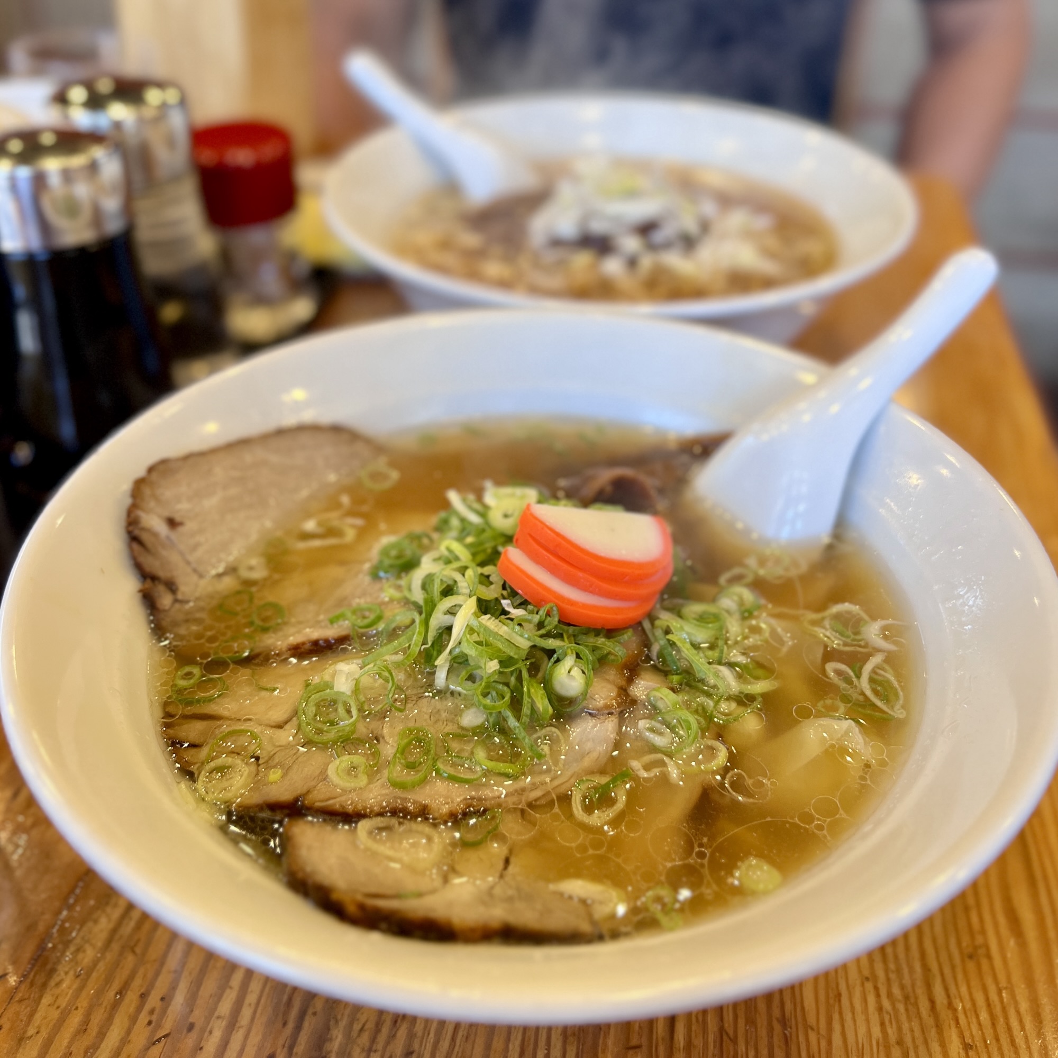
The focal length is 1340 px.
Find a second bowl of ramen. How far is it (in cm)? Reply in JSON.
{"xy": [634, 213], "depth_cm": 46.6}
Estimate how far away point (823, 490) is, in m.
0.342
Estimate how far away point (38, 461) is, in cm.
38.6
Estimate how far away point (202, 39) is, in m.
0.527
